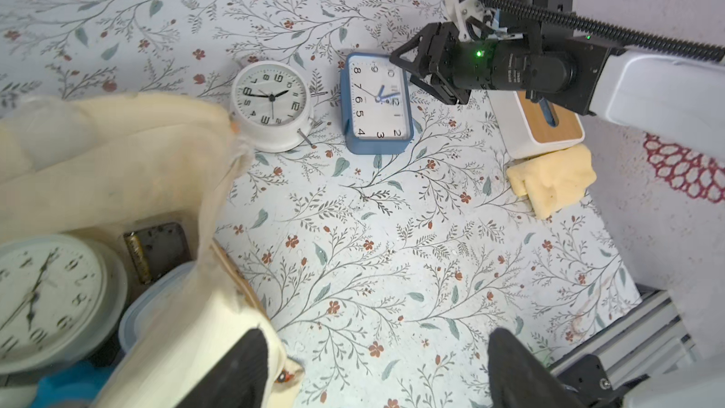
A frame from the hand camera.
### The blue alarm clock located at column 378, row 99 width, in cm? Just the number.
10.7

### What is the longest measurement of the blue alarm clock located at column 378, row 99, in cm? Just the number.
15.6

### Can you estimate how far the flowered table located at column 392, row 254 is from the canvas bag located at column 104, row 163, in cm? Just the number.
32.1

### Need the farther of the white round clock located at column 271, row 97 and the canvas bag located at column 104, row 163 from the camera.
white round clock

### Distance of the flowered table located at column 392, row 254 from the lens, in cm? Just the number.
43.4

